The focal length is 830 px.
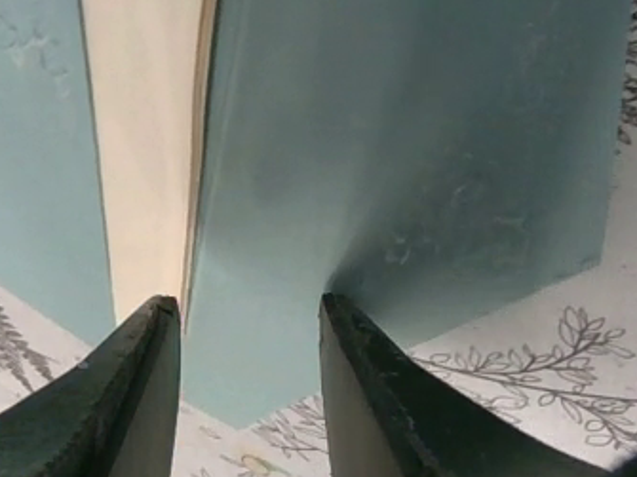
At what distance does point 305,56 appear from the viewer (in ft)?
0.384

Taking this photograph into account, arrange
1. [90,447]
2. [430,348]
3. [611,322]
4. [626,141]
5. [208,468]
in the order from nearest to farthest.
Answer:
1. [90,447]
2. [626,141]
3. [611,322]
4. [430,348]
5. [208,468]

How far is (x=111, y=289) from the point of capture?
0.191m

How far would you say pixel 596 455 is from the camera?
0.147 metres

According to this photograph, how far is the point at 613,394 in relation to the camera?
135 mm

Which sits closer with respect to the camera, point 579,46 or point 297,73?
point 579,46

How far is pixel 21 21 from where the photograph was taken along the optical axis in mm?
142

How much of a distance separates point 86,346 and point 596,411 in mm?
134

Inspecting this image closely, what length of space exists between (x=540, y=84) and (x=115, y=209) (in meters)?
0.095

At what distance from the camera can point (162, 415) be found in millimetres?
124

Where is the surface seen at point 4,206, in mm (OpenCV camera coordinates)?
(-75, -8, 190)

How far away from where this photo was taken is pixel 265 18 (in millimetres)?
116

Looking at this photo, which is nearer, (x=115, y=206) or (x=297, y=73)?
(x=297, y=73)

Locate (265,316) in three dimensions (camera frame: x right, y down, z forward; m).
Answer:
(-0.011, 0.016, 0.166)

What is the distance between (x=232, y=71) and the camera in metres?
0.125

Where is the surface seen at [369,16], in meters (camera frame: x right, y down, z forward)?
(0.006, -0.029, 0.108)

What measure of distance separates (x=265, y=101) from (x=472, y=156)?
33 millimetres

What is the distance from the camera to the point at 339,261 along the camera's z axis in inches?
5.64

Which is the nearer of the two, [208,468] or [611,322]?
[611,322]

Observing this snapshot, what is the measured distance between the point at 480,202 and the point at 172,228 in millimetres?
66

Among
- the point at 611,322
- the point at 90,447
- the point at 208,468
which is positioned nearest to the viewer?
the point at 90,447

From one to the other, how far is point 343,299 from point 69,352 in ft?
0.374

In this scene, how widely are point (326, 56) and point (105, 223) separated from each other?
3.02 inches
